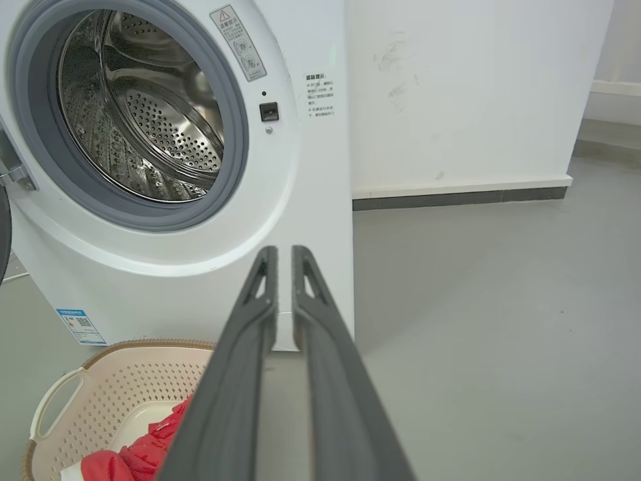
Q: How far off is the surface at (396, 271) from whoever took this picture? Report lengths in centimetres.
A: 89.4
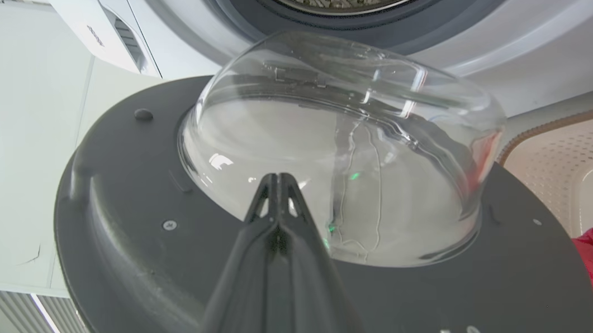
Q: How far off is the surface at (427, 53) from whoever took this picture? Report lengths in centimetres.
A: 41.0
